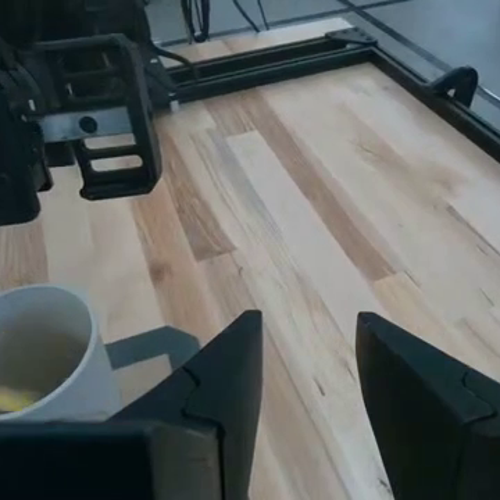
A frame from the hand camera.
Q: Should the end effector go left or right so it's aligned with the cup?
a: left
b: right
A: a: left
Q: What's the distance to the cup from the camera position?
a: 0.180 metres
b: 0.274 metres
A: b: 0.274 metres
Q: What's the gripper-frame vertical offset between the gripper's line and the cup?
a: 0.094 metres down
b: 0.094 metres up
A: a: 0.094 metres down
